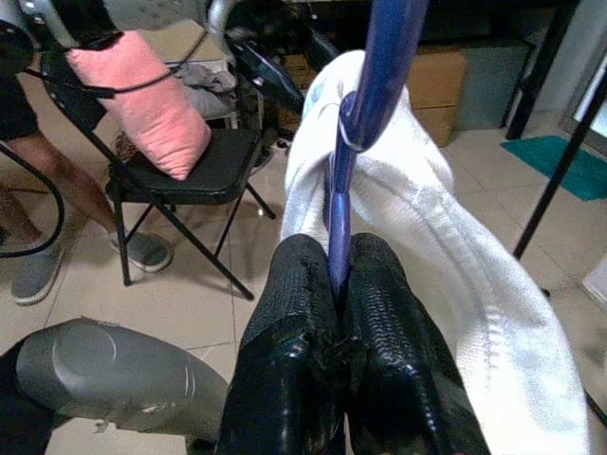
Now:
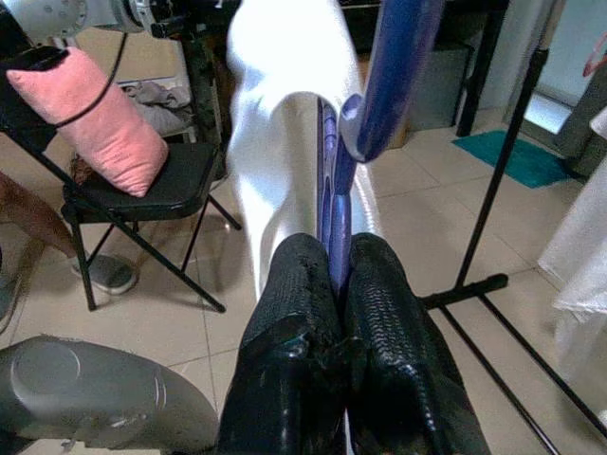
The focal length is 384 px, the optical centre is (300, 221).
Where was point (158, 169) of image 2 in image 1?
[200, 153]
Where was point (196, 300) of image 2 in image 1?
[226, 285]
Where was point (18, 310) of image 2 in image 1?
[60, 278]
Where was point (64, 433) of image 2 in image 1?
[99, 414]
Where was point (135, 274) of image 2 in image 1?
[169, 254]
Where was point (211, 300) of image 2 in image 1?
[240, 287]
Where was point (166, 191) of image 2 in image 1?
[206, 176]
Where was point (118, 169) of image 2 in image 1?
[161, 151]
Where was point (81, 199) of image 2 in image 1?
[124, 178]
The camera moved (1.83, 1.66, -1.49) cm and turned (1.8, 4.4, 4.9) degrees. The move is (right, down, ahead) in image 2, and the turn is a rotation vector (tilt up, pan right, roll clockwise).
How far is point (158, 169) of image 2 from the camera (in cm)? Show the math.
In image 1: (200, 153)
Lens distortion: small
With the camera's turn undone = (200, 153) rotated by (-1.8, -4.4, -4.9) degrees = (163, 174)
Parallax in x = 163 - 158 = 5 px, too small to triangulate
Estimated depth: about 103.0 cm
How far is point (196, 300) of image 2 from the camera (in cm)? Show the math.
In image 1: (226, 285)
Lens distortion: small
With the camera's turn undone = (226, 285) rotated by (-1.8, -4.4, -4.9) degrees = (201, 306)
Parallax in y = 306 - 300 = 6 px, too small to triangulate
Estimated depth: about 117.0 cm
